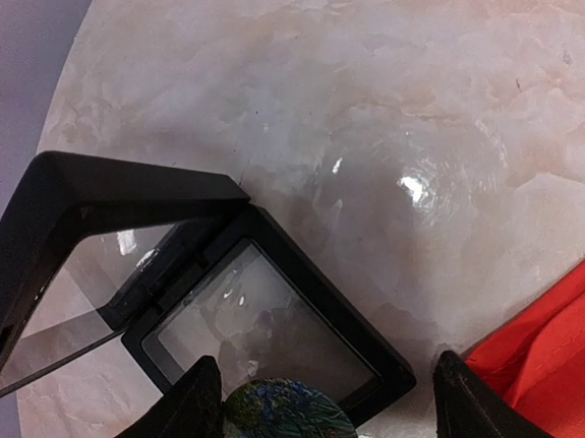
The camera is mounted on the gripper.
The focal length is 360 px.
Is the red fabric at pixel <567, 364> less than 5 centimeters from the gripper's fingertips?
no
